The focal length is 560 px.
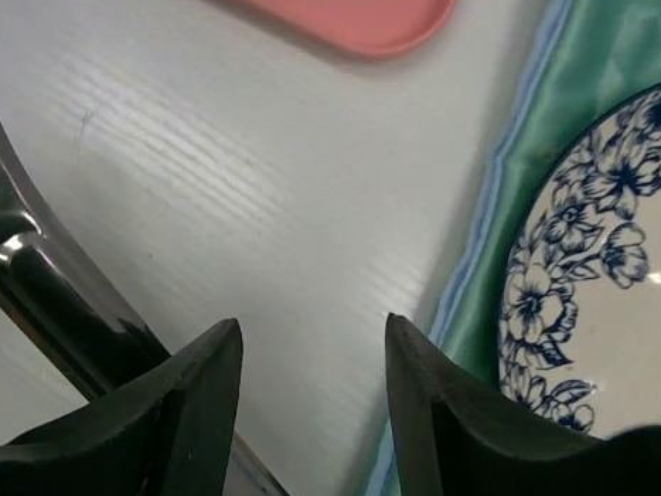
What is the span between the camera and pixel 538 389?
208mm

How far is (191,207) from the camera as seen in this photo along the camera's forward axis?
21.0cm

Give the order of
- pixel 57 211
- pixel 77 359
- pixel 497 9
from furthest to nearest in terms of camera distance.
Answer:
pixel 497 9 > pixel 57 211 > pixel 77 359

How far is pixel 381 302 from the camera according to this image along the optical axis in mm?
217

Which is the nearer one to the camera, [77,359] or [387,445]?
[77,359]

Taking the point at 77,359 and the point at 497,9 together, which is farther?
the point at 497,9

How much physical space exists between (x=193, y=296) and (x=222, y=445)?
9.0 cm

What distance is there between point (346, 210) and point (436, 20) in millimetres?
82

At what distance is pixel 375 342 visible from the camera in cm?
21.5

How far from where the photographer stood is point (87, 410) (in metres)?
0.088

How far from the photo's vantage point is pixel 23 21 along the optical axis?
207mm

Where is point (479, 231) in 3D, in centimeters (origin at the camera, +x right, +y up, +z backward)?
(5.6, 0.6, -20.9)

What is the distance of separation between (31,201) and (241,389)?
0.112 metres

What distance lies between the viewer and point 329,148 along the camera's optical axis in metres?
0.218

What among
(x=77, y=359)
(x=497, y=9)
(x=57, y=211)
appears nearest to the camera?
(x=77, y=359)

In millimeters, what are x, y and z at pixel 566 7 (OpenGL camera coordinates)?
(90, 91, -213)

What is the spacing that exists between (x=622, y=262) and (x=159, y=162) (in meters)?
0.183

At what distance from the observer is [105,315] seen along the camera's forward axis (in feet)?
0.415

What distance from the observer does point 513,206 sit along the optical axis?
8.25 inches

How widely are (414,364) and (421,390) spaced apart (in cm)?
1.2

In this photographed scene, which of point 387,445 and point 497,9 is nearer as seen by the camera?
point 387,445

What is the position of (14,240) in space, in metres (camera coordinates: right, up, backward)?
(-0.067, 0.002, -0.118)
